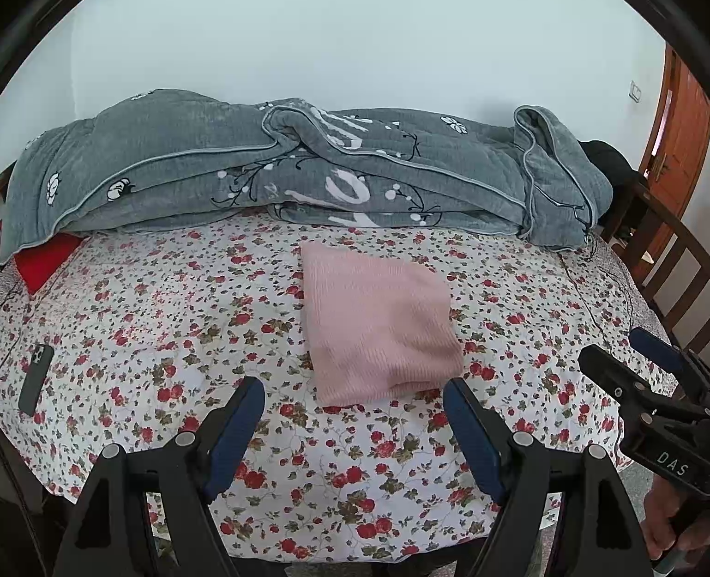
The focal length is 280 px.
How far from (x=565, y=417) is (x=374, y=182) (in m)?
0.55

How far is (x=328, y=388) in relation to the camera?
1.019 feet

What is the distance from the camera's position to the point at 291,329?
392 mm

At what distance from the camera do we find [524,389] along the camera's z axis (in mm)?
328

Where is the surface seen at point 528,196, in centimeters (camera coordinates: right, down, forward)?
(42.7, -23.4, 58.2)

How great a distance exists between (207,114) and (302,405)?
621 mm

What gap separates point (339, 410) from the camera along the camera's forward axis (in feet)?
1.01

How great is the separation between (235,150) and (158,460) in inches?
23.22

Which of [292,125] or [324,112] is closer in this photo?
[292,125]

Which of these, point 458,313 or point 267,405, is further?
point 458,313

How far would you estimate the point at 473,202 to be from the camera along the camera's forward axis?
58.6 centimetres

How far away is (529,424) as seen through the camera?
29.5 cm

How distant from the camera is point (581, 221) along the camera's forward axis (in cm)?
53.6

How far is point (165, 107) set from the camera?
444mm

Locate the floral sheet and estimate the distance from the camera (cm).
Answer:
(174, 318), 38.2 cm

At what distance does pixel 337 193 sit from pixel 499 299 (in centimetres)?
37.6

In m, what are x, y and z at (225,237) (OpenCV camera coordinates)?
(-0.270, -0.110, 0.548)
